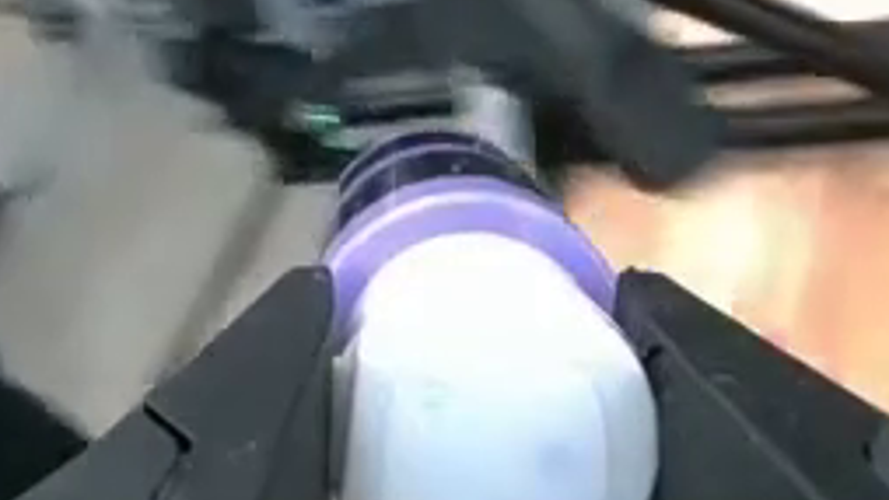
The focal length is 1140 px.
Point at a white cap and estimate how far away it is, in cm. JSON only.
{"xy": [495, 403], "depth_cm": 8.8}
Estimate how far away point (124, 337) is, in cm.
248.9
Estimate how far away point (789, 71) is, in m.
0.626
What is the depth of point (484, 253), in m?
0.097
